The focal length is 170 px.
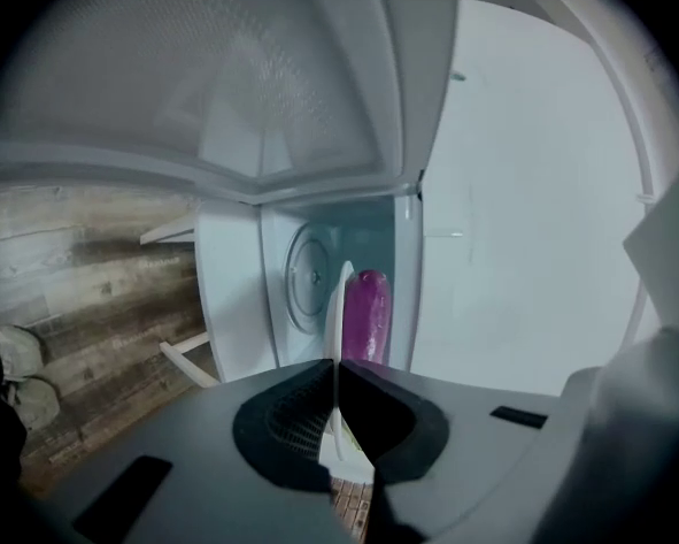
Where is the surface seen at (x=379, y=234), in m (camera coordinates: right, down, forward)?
(0.115, -0.108, 0.484)

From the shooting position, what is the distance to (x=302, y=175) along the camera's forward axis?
17.6 centimetres

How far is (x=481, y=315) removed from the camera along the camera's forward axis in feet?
1.564

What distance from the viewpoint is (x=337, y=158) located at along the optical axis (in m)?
0.142

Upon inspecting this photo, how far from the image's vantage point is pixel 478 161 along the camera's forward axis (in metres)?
0.402

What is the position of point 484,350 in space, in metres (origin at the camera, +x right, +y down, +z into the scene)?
(0.520, 0.275, 0.488)

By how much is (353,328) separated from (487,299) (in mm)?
571

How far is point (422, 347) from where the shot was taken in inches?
21.71

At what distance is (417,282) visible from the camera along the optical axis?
200 millimetres

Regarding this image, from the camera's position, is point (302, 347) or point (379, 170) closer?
point (379, 170)

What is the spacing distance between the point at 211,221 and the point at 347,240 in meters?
0.375

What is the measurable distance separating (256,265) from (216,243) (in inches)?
3.11

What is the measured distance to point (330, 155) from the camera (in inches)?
5.48

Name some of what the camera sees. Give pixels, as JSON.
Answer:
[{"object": "round glass turntable", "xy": [305, 285]}]

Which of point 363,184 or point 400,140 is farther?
point 363,184

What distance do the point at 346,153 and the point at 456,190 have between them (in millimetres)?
483

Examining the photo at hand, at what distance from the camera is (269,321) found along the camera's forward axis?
299mm

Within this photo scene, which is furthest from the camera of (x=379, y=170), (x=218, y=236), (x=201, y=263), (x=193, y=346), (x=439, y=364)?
(x=439, y=364)
